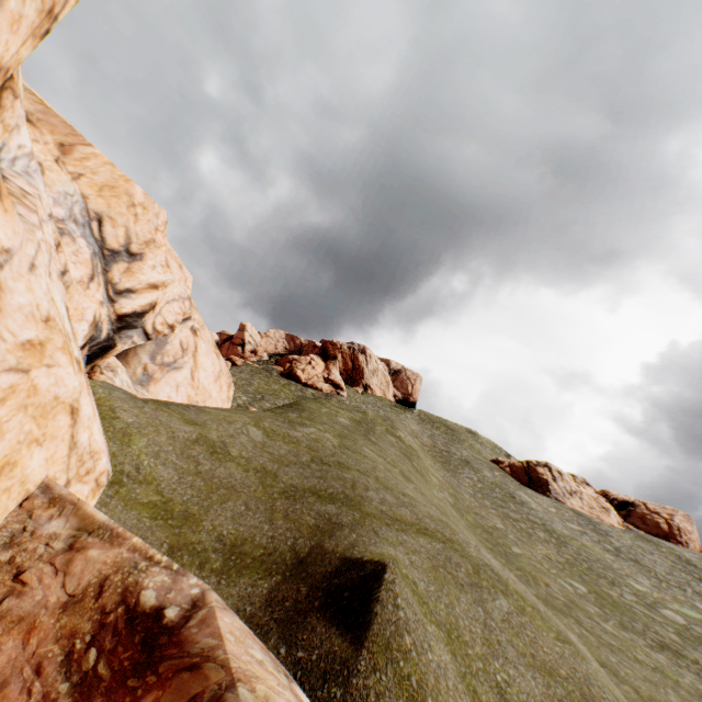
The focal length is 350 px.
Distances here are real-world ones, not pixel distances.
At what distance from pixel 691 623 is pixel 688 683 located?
905 centimetres

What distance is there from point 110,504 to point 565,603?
19.9 m

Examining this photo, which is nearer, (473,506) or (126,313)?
(126,313)

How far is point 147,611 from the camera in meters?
4.41

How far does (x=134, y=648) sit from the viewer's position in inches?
157

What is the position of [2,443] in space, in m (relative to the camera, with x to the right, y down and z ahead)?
(-4.65, 1.24, 4.69)

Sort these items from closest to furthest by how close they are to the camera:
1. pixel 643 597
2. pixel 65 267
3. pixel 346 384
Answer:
pixel 65 267 < pixel 643 597 < pixel 346 384

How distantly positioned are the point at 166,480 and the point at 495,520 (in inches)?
994

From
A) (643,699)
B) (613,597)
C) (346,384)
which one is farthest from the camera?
(346,384)

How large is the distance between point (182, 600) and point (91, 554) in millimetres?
1496

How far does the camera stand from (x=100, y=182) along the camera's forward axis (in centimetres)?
1130

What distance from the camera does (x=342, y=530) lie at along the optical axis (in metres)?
8.67

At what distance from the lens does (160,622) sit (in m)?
4.33

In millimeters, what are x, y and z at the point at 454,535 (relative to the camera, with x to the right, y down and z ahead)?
(3043, 5426, 10305)

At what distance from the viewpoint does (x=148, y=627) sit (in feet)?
13.9

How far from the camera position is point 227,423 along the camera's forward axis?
13.8m

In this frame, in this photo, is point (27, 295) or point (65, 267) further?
point (65, 267)

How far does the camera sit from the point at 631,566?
2798cm

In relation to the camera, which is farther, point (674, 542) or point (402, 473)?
point (674, 542)

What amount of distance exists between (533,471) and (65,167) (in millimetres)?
60219

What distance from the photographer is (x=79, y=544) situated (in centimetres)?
501

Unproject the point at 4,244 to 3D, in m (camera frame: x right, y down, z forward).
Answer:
(-4.63, -1.43, 4.70)

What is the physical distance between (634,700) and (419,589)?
33.2ft
